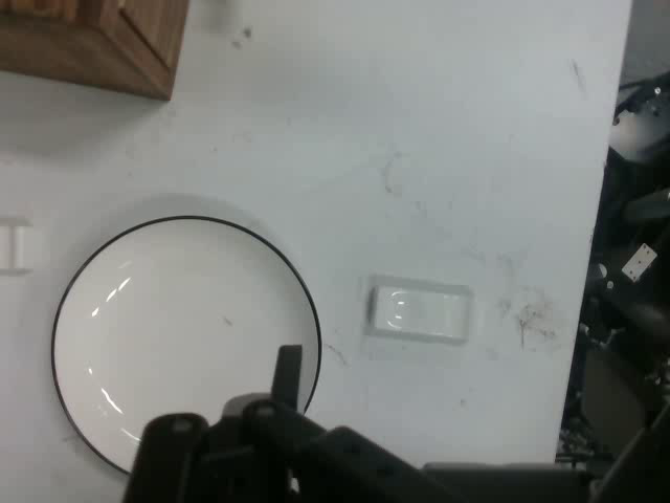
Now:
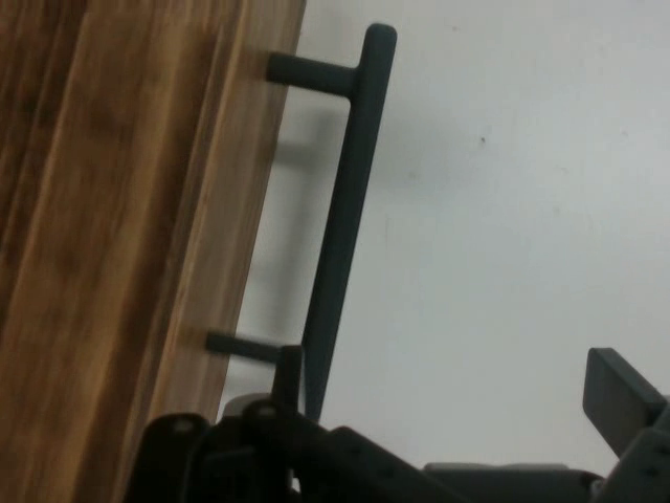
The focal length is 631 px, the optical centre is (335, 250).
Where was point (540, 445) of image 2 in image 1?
[419, 27]
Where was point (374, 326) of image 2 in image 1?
out of view
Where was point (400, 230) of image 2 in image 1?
out of view
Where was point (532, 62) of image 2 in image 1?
out of view
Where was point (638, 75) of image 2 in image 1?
out of view
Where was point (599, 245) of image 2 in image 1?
out of view
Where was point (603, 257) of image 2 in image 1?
out of view
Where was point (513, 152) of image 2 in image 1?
out of view
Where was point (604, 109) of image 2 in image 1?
out of view
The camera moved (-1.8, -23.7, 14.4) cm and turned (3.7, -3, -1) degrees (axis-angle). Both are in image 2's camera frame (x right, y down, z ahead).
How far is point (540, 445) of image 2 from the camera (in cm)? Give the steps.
In image 1: (419, 27)
Lens distortion: small
Without the rotation = (419, 27) rotated by (-3.7, 3, 1) degrees = (454, 72)
Disparity in y = 72 − 445 = -373 px
Pixels from centre = 72 − 250 = -178 px
Depth = (focal length × move down − pixels from centre × move ahead) ÷ disparity = (631 × (-23.7) − (-178) × 14.4) ÷ (-373) = (-14954.7 − (-2563.2)) ÷ (-373) = -12391.5 ÷ (-373) = 33.2 cm
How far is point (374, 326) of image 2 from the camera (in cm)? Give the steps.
In image 1: out of view, so can't triangulate
Depth by eye ≈ 35.7 cm
